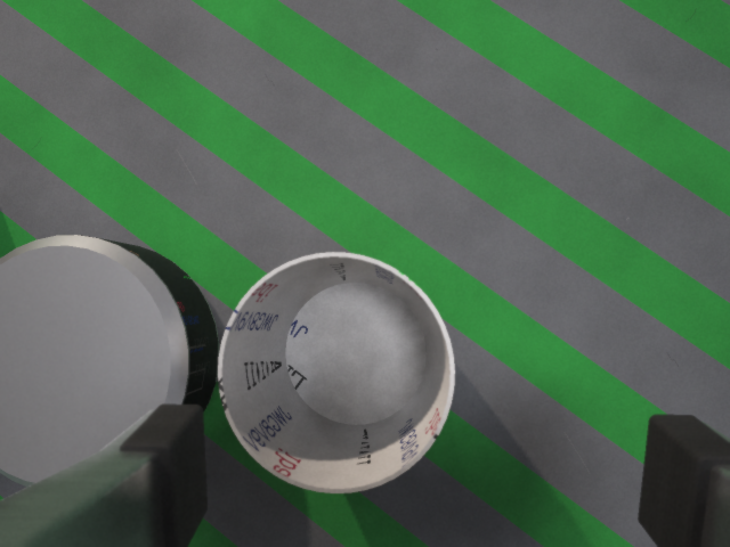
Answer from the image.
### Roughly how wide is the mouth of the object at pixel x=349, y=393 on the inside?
2.5 inches

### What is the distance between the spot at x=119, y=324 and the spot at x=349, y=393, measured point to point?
3.2 inches

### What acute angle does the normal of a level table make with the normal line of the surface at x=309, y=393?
0°

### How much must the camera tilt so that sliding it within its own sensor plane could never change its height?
6°

